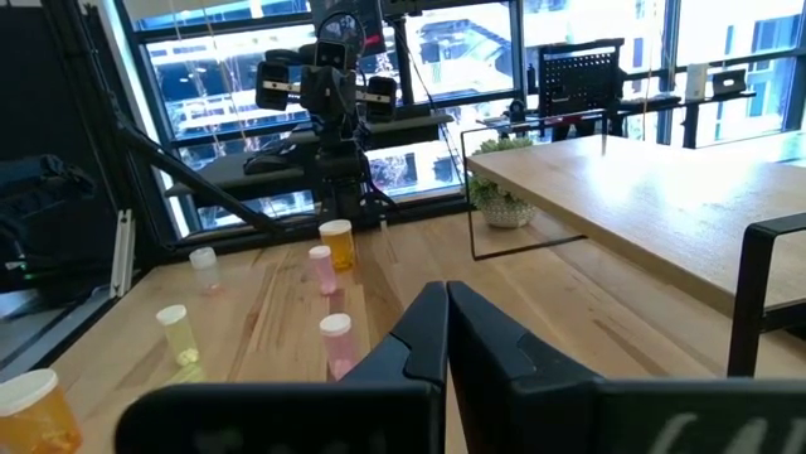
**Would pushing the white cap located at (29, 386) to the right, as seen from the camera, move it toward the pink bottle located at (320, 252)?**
yes

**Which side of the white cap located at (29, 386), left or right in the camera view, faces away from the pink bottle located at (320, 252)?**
left

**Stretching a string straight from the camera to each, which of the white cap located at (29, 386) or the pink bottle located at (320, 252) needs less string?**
the white cap

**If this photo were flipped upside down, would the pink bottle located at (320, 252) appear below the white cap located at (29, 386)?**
yes

